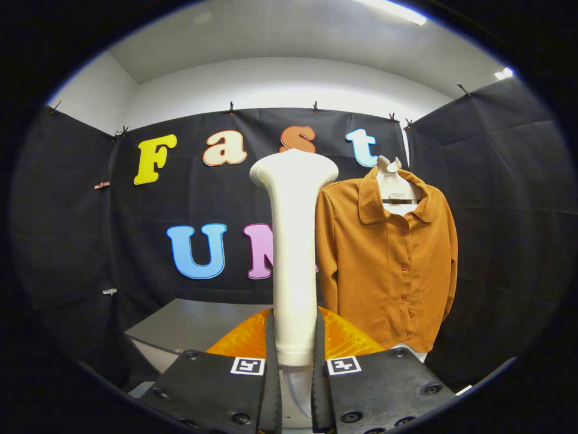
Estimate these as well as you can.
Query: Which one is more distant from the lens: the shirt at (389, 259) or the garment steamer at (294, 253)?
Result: shirt
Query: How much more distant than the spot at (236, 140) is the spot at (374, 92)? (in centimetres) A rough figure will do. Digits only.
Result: 19
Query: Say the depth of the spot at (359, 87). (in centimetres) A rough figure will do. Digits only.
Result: 115
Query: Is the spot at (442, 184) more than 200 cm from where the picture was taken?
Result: no
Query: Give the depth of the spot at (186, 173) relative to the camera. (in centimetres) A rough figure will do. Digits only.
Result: 91
